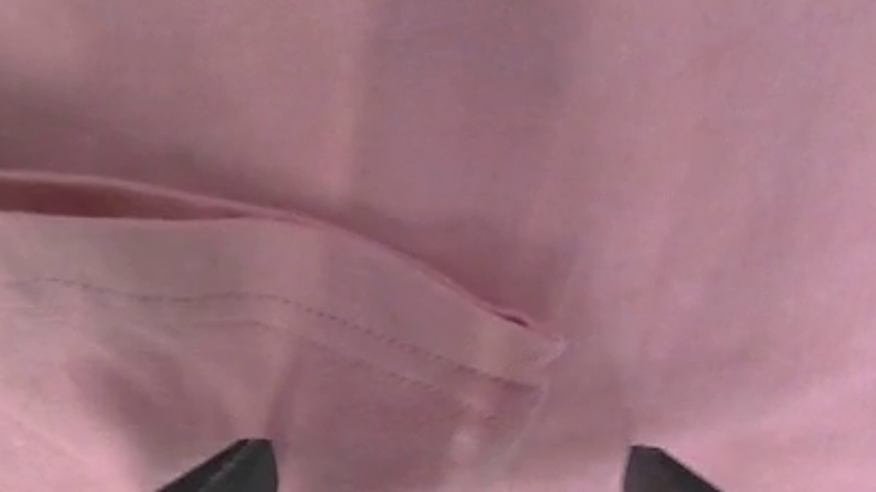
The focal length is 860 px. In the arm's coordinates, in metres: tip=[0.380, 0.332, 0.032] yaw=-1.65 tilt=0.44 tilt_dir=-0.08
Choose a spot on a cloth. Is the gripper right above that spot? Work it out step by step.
Cloth: at (776, 121)
Where the gripper would land: (444, 431)
Error right in the picture ≈ 0.052 m
Error up in the picture ≈ 0.057 m
Picture right, in the arm's axes = (cos(yaw), sin(yaw)) = (cos(-1.65), sin(-1.65)) = (-0.079, -0.997)
Picture up, in the arm's axes = (-sin(yaw), cos(yaw)) = (0.997, -0.079)
Move = error right × picture right + error up × picture up = 0.052 × (-0.079, -0.997) + 0.057 × (0.997, -0.079) = (0.053, -0.056) m
New position = tip + move = (0.380, 0.332) + (0.053, -0.056) = (0.433, 0.276) m
Distance to move = √(0.053² + (-0.056)²) = 0.077 m
Lined up (within 0.02 m)? 0.077 ≥ 0.02, so no
